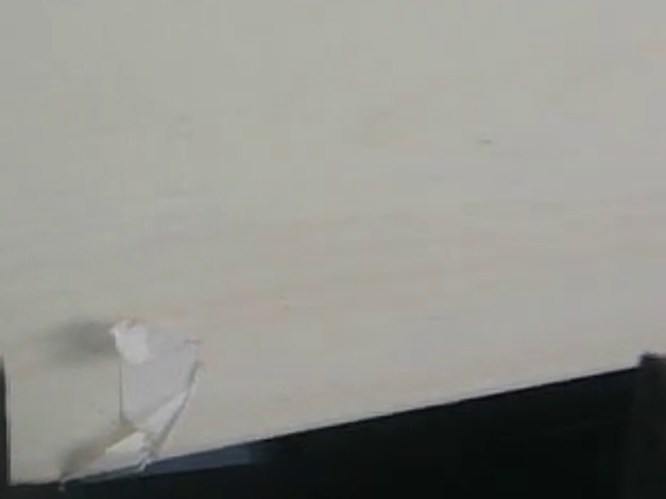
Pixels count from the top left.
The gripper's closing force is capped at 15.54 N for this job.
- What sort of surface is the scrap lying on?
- A pale, wood-look flat surface
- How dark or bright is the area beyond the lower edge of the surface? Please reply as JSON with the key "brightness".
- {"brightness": "very dark"}
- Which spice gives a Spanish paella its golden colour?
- Saffron
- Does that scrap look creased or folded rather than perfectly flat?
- Yes, it looks creased
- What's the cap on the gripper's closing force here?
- 15.54 N
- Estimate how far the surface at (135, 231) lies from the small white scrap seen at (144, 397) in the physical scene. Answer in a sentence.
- The direct distance between the small white scrap seen at (144, 397) and the surface at (135, 231) works out to 43 millimeters.
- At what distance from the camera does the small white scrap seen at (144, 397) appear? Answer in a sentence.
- The z-distance from the camera to the small white scrap seen at (144, 397) is 264 millimeters.
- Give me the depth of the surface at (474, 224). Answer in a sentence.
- The surface at (474, 224) has a depth from the camera of 260 millimeters.
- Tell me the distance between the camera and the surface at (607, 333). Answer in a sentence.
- The scene depth at the surface at (607, 333) is 275 millimeters.
